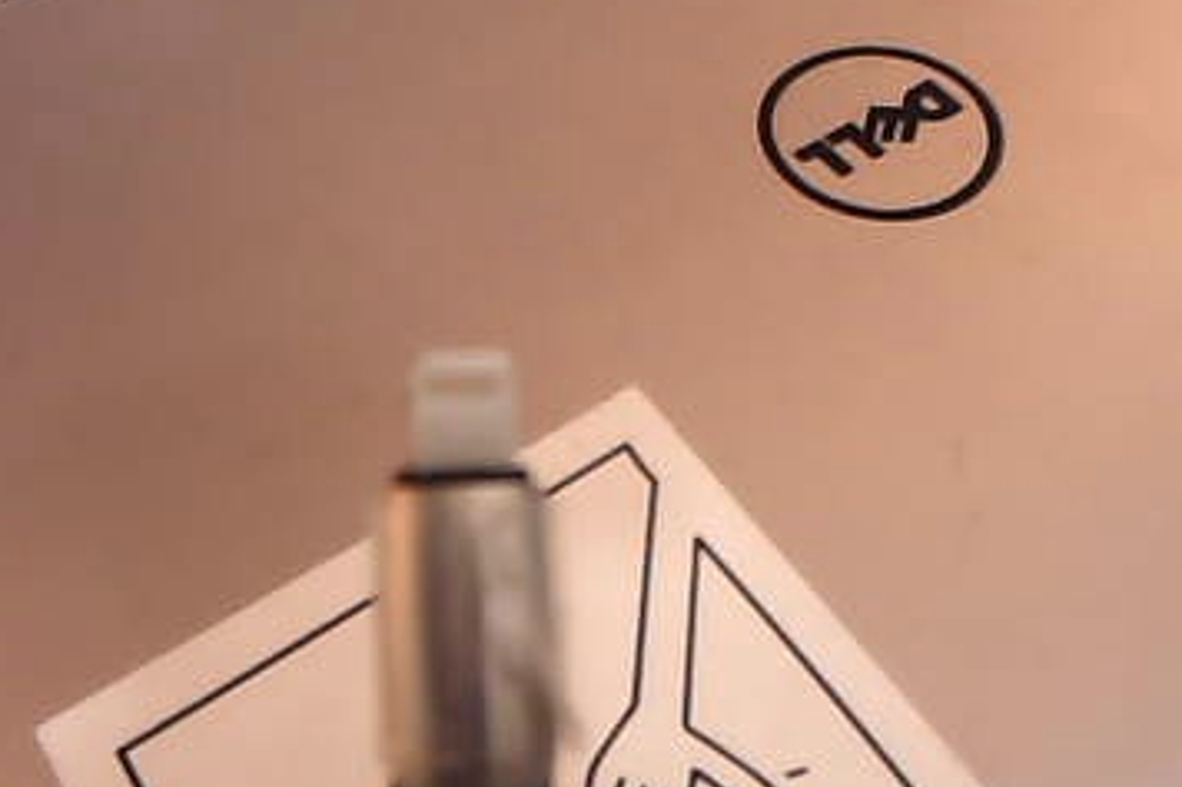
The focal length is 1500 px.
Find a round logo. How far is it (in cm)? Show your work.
Location: (878, 131)
Endpoints: (761, 132), (1001, 132)
Size in pixels = 1001 − 761 = 240 px
Physical size ≈ 4.0 cm
Distance from the camera = focal length × physical size / size in pixels = 1500 × 4.0 / 240 = 25.0 cm
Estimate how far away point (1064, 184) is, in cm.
24.3
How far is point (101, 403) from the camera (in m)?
0.215
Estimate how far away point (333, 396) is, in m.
0.217
